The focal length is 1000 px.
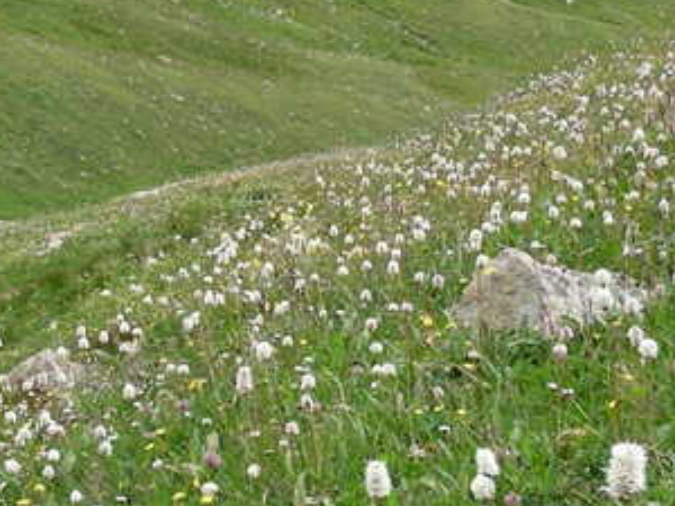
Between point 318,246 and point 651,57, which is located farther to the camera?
point 651,57

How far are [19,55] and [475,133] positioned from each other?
1647 inches

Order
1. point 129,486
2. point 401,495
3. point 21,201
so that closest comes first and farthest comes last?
point 401,495, point 129,486, point 21,201

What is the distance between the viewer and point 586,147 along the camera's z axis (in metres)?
11.3

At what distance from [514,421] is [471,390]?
61cm

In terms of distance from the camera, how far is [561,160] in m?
11.2

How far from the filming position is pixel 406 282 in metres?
9.52

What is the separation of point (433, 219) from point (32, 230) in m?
22.3

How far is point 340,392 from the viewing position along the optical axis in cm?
718

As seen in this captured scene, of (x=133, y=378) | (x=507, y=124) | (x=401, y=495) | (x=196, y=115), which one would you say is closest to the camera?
(x=401, y=495)

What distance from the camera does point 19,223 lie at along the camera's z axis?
36.4 meters

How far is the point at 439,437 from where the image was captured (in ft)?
21.1

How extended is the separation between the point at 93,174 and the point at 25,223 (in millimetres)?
12392

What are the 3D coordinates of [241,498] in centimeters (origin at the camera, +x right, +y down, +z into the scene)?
(-57, 148, 605)

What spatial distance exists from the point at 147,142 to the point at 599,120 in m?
39.0

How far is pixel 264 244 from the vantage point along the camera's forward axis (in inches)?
511

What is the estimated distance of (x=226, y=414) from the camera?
305 inches

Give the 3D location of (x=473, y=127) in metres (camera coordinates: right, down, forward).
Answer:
(2.52, -2.33, 18.30)

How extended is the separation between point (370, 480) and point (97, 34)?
197ft

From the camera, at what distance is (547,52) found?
75369 mm

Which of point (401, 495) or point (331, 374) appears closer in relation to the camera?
point (401, 495)

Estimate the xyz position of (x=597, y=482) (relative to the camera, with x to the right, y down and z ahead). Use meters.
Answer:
(1.41, 1.25, 5.39)

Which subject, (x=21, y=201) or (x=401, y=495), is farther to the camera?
(x=21, y=201)
